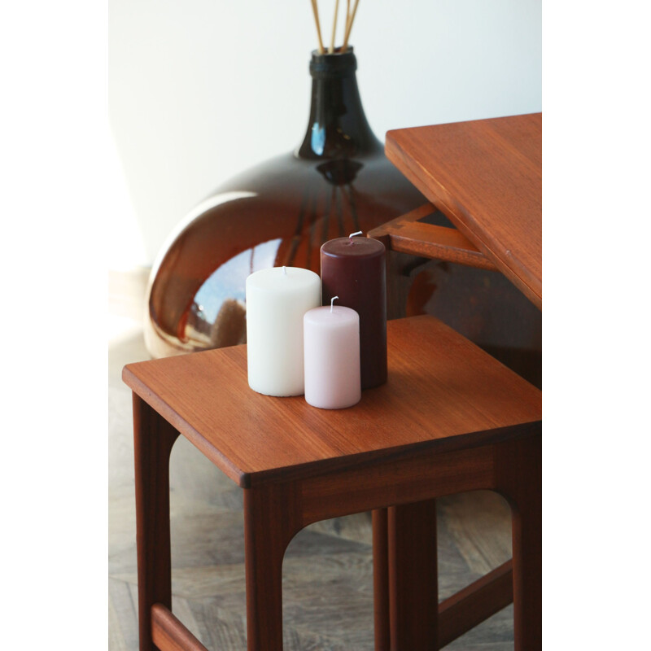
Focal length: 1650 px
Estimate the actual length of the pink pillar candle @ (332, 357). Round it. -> 0.1 metres
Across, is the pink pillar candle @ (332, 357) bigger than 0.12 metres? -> No
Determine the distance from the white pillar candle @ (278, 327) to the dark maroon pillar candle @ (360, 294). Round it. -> 0.1 metres
